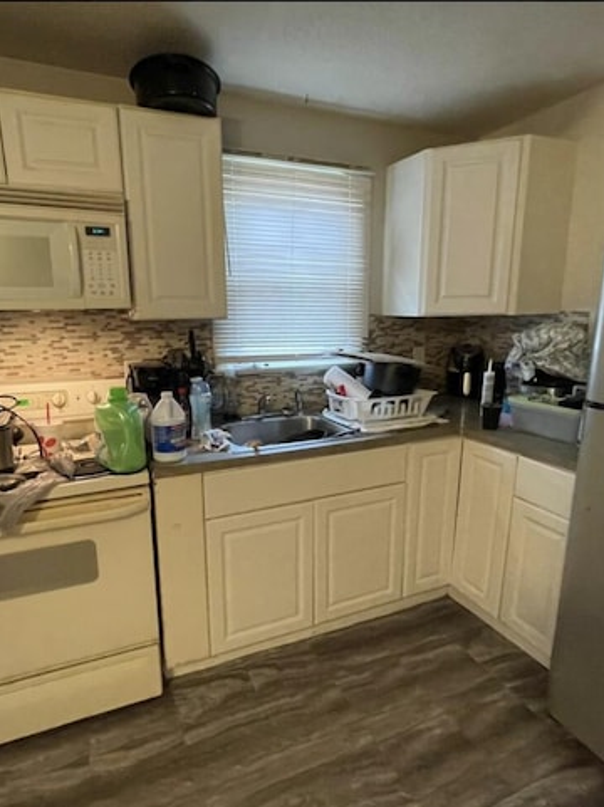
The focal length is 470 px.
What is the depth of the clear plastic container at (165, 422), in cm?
157.3
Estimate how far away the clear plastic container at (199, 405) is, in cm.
182.8
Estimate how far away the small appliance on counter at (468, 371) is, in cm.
248.0
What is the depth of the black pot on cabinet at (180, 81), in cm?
156.0
